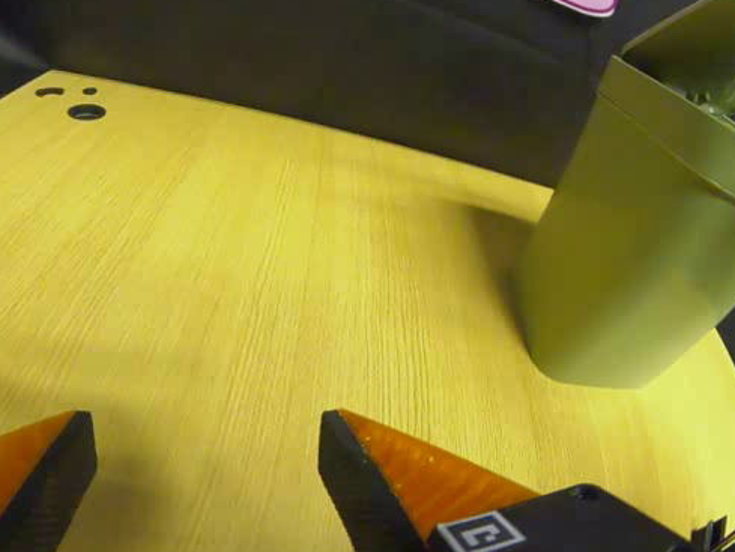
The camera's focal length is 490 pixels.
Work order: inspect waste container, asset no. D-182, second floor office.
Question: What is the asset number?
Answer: The asset number is D-182.

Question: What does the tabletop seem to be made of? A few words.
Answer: Wood or wood-look laminate

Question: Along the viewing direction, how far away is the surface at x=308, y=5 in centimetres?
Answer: 50 cm

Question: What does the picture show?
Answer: A gripper with black and orange fingers is over a light wood-grain surface, with a greenish-grey container on the right and a dark panel behind.

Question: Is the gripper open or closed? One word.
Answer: Open

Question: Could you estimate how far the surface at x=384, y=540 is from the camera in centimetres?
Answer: 10 cm

